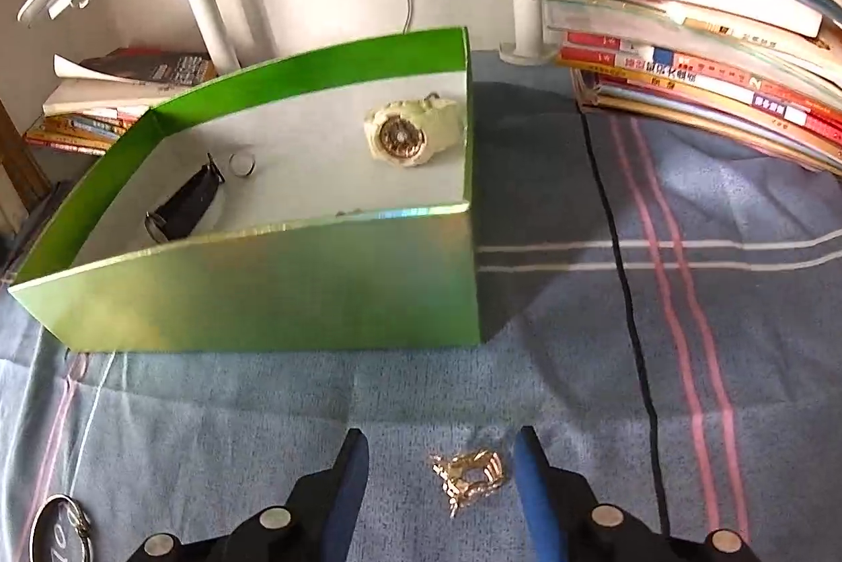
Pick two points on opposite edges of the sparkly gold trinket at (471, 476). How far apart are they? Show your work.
Actual span ≈ 2.2 cm
Edge pixels: (443, 487), (501, 465)
Span in pixels = √((501 − 443)² + (487 − 465)²) = 62 px
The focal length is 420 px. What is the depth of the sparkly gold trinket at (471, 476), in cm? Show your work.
Depth = focal length × actual span ÷ span in pixels = 420 × 2.2 ÷ 62 = 14.9 cm
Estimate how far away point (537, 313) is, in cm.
17.4
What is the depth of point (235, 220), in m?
0.24
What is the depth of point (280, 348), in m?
0.18
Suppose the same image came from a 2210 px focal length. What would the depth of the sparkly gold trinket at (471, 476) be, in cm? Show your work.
Depth = focal length × actual span ÷ span in pixels = 2210 × 2.2 ÷ 62 = 78.4 cm
